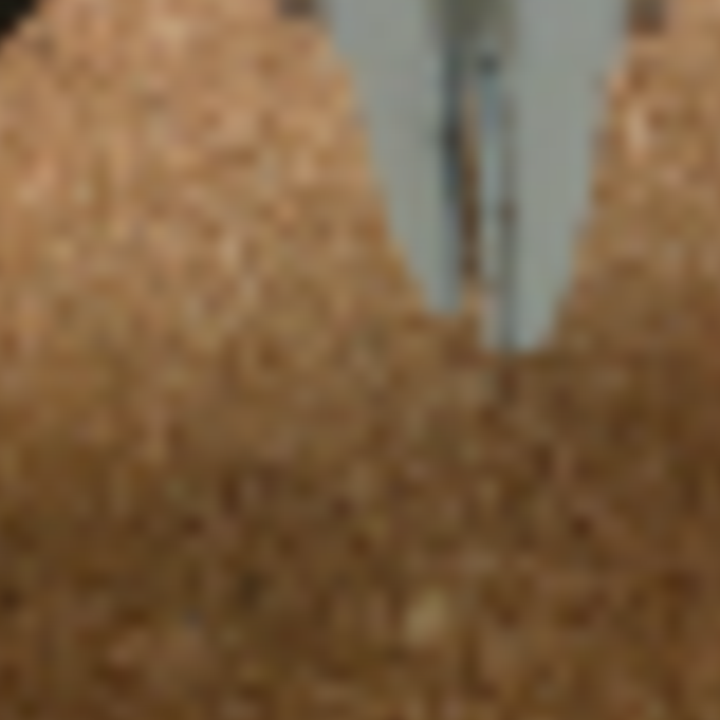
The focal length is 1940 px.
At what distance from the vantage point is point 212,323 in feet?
0.689

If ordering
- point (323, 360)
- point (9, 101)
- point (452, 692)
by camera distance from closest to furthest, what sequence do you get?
point (452, 692), point (323, 360), point (9, 101)

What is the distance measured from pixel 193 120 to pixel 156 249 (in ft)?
0.059

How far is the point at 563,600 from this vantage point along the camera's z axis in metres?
0.188

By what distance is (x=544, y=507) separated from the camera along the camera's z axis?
0.634 ft

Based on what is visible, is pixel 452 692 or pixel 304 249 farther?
pixel 304 249

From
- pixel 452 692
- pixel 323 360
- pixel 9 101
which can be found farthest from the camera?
pixel 9 101

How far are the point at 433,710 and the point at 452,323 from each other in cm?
4.3

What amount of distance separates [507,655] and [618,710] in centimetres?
1.2

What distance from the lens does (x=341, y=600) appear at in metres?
0.191

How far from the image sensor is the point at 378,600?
0.626ft

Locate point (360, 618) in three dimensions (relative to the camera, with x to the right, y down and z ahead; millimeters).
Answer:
(0, 25, 190)

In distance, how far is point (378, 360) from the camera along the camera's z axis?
20.5cm

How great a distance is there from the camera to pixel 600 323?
20.3 cm

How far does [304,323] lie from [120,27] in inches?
1.95

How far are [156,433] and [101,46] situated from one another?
54 mm

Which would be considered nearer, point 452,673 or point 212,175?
point 452,673

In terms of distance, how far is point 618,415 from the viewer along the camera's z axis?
19.7 cm

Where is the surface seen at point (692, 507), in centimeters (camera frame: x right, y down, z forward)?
(3.3, 1.5, 19.1)

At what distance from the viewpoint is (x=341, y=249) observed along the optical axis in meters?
0.213

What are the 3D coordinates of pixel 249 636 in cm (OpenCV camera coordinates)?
(-1.0, 2.6, 19.1)

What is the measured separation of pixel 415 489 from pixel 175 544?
0.080ft
